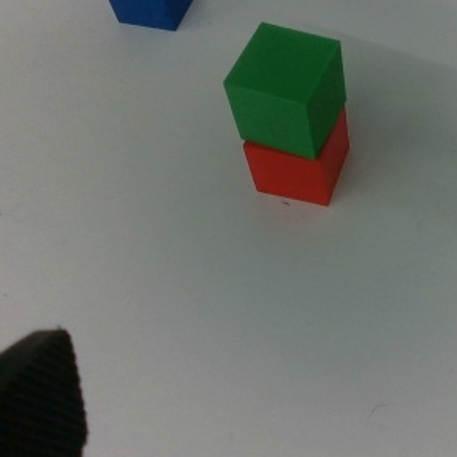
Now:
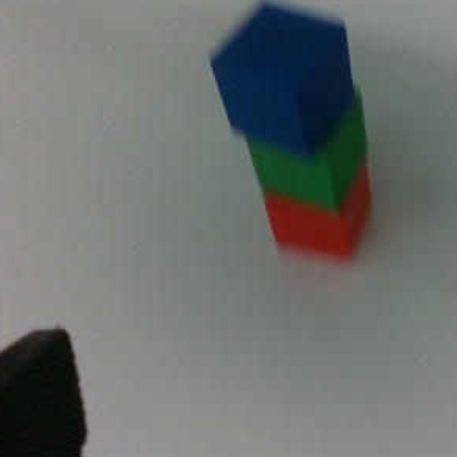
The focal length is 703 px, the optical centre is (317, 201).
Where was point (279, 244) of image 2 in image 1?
[260, 189]
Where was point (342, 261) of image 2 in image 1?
[321, 202]
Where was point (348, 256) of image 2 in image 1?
[327, 198]
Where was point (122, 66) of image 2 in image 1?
[98, 6]
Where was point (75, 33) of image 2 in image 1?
out of view
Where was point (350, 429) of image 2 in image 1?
[327, 365]
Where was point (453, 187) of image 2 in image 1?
[428, 134]
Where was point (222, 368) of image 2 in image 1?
[205, 309]
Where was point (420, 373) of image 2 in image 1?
[393, 313]
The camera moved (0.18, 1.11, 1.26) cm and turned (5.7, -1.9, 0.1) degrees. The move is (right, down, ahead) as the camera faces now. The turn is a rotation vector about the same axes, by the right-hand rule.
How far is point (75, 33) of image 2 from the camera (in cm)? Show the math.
Match in image 1: out of view, so can't triangulate
Depth by eye ~ 60.3 cm
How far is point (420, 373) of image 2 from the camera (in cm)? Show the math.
Match in image 1: (393, 313)
Lens distortion: small
With the camera's turn undone = (393, 313) rotated by (-5.7, 1.9, -0.1) degrees = (419, 387)
Disparity in y = 387 - 373 = 14 px
Pixels from centre = 387 - 201 = 186 px
Depth = (focal length * move down - pixels from centre * move ahead) / disparity = (703 * 1.11 - 186 * 1.26) / 14 = (780.33 - 234.36) / 14 = 545.97 / 14 = 39.0 cm
